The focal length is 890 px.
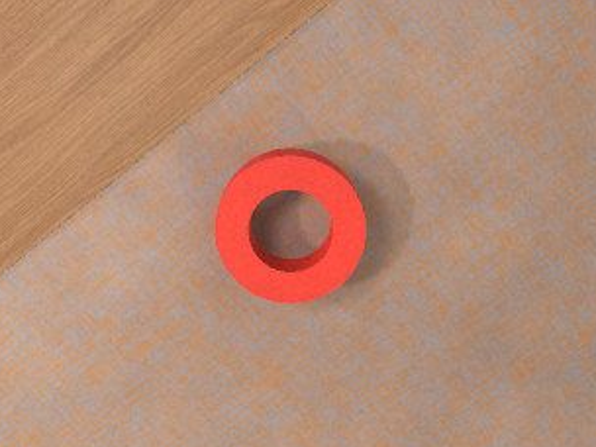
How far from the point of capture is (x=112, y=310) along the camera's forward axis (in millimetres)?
363

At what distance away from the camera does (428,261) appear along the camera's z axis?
359mm

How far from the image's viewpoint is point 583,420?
0.376 meters

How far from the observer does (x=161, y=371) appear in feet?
1.210

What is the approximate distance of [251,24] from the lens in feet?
3.619

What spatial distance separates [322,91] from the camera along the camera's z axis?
1.126ft

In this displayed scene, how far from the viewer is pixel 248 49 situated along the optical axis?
1.110 m

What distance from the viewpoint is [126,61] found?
1112 mm

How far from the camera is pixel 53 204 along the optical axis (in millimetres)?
1152
